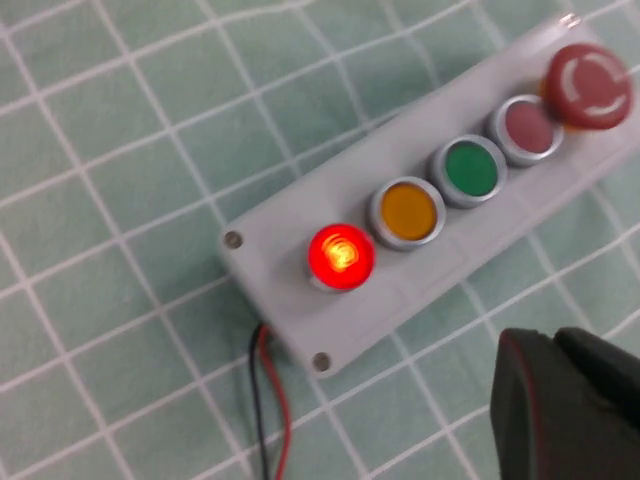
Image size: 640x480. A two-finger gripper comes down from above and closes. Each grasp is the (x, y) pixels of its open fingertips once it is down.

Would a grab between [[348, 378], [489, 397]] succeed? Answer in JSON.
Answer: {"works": false, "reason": "misses"}

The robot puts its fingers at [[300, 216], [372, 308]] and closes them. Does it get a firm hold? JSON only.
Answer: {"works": true}

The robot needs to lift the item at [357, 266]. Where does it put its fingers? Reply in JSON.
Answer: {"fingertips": [[293, 219], [380, 306]]}

